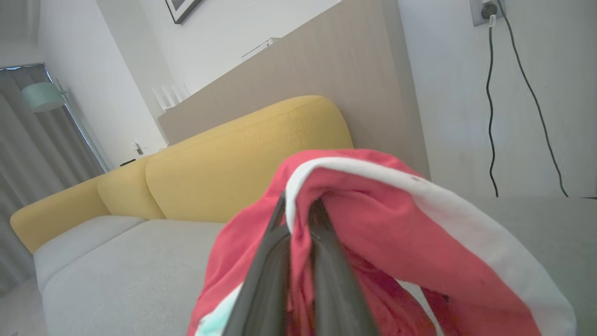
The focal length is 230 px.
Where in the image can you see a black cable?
(491,117)

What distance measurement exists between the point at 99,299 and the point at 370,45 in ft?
3.388

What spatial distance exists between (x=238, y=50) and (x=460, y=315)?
143.4 centimetres

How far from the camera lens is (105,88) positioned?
1.705 metres

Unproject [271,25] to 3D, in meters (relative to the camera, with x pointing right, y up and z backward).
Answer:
(-0.134, 0.735, -1.082)

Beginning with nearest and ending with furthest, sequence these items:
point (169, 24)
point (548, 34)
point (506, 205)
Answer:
point (506, 205) → point (548, 34) → point (169, 24)

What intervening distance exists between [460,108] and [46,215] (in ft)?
9.295

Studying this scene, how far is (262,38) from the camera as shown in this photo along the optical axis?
1130 mm

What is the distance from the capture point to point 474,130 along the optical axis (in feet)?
2.713

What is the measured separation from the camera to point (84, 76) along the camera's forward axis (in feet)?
5.988

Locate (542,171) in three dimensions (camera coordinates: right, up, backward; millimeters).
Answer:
(860, 24, -769)

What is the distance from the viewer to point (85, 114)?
2.204 meters

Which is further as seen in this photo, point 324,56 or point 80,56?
point 80,56

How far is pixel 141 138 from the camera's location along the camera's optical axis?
5.708ft

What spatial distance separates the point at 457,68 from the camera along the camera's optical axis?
2.565 ft

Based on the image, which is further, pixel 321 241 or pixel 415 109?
pixel 415 109

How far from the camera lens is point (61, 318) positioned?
0.586 meters

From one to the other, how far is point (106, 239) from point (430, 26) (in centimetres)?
174.7
